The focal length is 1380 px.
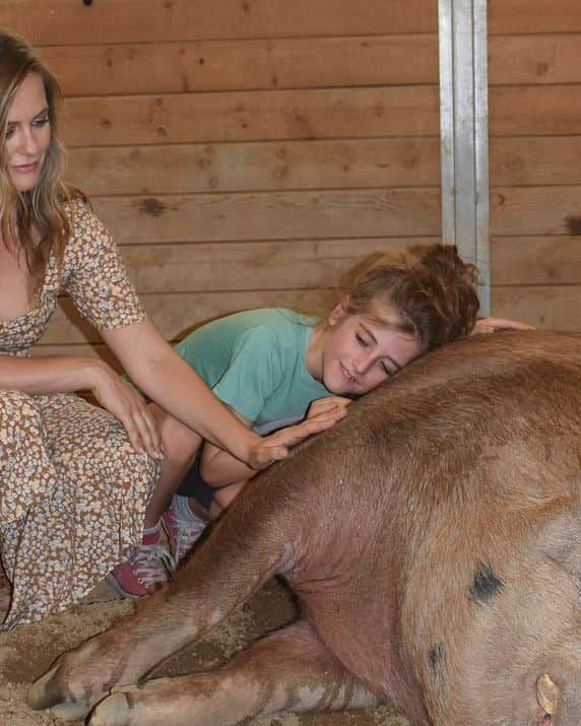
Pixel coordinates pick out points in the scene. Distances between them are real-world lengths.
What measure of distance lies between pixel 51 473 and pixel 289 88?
2610 mm

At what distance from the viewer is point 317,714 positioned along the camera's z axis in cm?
304

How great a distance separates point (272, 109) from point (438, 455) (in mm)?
2734

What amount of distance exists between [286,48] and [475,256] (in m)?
1.09

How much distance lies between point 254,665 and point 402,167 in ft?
9.23

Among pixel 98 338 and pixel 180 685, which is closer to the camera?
pixel 180 685

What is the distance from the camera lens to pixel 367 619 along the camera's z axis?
2.97m

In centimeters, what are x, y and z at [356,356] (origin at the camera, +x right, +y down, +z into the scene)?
(16, -1, 336)

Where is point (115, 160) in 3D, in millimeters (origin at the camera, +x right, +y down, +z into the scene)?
(-681, -785, 5355)

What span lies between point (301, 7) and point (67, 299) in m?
1.44

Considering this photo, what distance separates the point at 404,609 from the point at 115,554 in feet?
2.92

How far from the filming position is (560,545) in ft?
8.11

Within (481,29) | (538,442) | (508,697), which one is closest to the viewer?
(508,697)

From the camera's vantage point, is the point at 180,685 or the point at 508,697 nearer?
the point at 508,697

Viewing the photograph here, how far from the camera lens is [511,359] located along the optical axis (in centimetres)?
319

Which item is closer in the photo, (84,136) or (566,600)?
(566,600)

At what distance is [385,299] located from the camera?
11.1 ft

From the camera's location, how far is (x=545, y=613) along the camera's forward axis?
2.37 m

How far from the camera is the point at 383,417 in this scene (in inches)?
121

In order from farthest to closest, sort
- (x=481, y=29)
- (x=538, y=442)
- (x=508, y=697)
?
(x=481, y=29) → (x=538, y=442) → (x=508, y=697)

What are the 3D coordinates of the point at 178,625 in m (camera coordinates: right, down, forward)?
(-0.25, 0.58, 3.02)

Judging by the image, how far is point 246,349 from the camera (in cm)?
356

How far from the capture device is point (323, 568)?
10.1 feet
